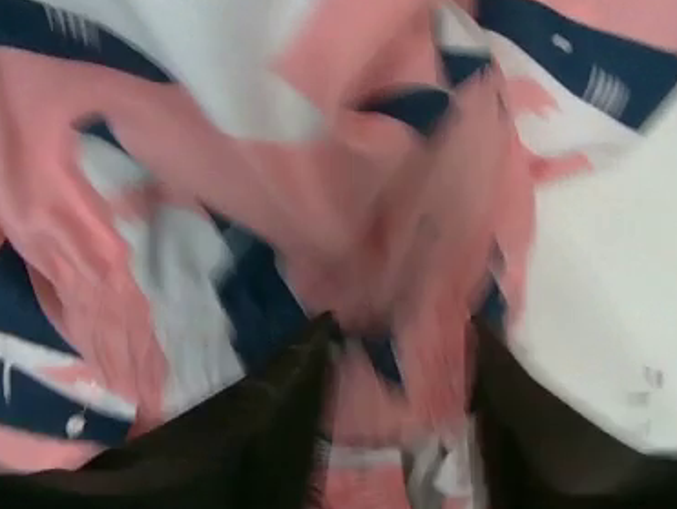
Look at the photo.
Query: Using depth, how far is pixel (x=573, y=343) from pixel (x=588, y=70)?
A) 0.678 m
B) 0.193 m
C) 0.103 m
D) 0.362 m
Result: C)
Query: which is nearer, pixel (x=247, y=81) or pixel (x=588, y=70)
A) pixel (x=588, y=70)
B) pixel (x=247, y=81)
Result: B)
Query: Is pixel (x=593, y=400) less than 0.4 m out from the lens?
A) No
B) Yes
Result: B)
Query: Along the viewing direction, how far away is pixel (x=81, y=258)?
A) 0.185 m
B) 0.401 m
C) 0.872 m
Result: A)
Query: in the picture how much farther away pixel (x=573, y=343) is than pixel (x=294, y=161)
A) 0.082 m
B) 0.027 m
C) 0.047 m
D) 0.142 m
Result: A)
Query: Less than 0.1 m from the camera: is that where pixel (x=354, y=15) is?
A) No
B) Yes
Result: A)
